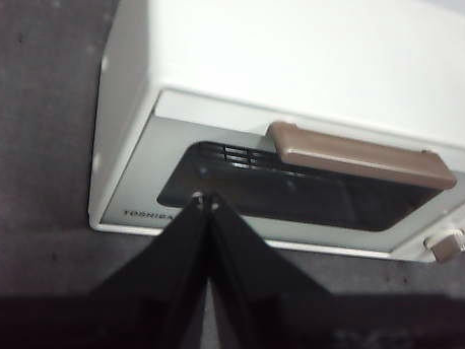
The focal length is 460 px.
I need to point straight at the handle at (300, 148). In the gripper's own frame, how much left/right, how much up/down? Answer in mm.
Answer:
right by 53 millimetres, down by 43 millimetres
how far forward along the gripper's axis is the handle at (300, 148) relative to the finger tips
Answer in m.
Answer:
about 0.142 metres
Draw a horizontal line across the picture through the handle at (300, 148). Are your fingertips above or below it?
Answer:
below
